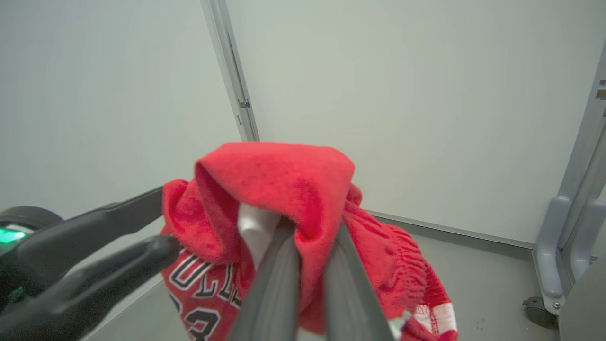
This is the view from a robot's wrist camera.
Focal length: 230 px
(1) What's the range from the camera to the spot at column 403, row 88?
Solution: 61.8 centimeters.
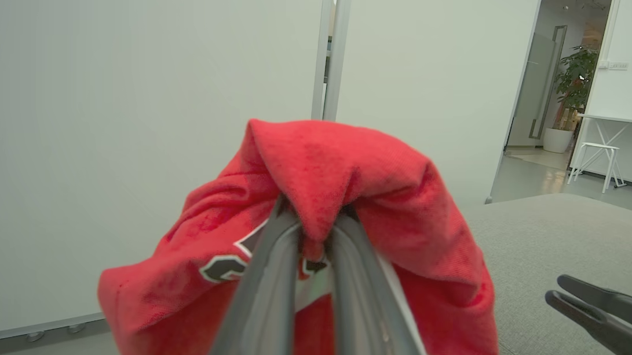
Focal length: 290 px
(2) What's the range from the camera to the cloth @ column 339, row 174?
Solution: 7.1 centimeters.
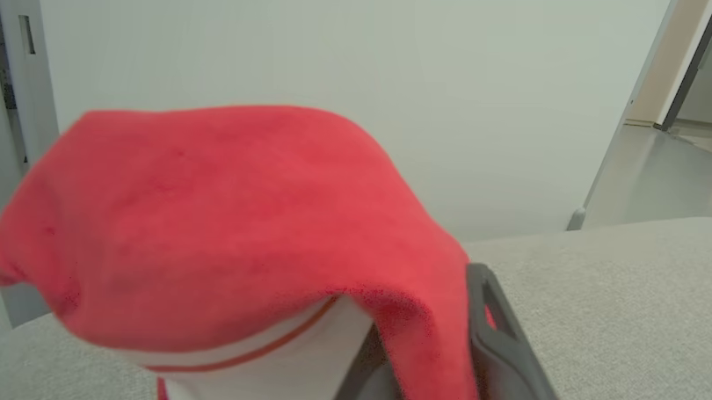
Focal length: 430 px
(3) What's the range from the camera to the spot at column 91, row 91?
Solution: 51.5 centimeters.
